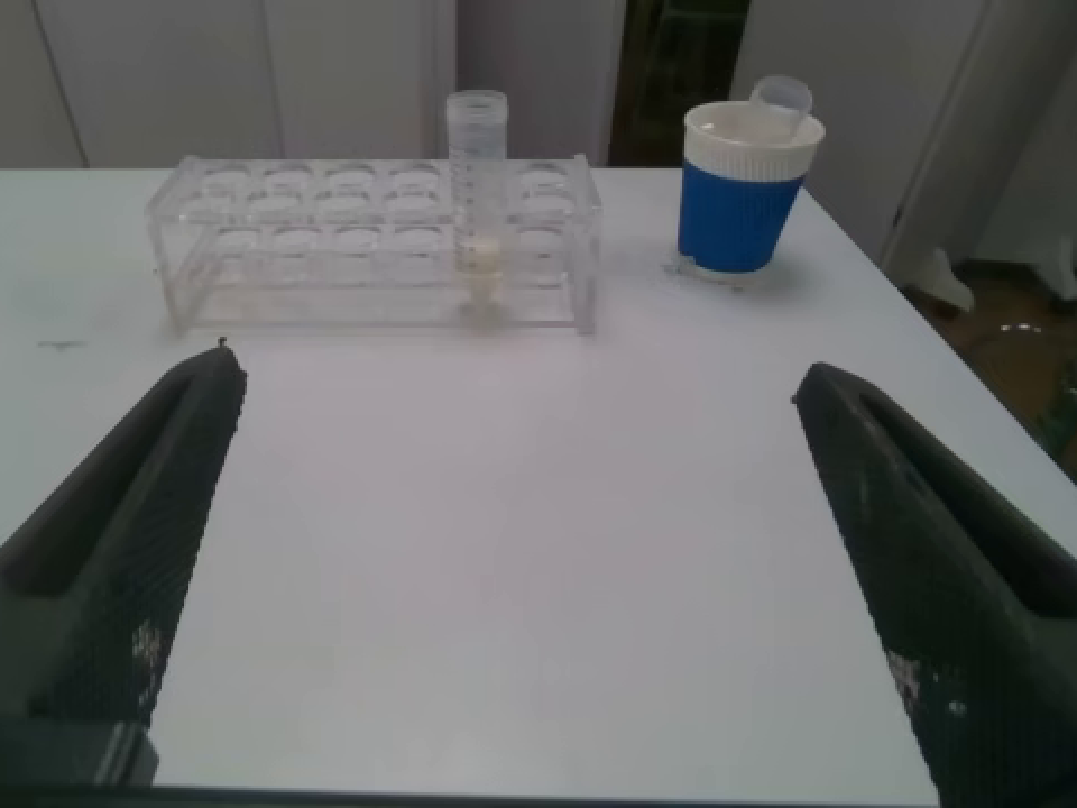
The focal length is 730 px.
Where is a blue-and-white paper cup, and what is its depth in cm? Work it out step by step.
Pixel: (741, 176)
Edge pixels: (683, 188), (795, 195)
Size in pixels = sqrt((795 - 683)^2 + (195 - 188)^2) = 112 px
Actual size ≈ 6.3 cm
Depth = focal length * actual size / size in pixels = 730 * 6.3 / 112 = 41.1 cm
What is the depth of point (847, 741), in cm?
23.2
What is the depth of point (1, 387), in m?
0.377
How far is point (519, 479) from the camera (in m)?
0.323
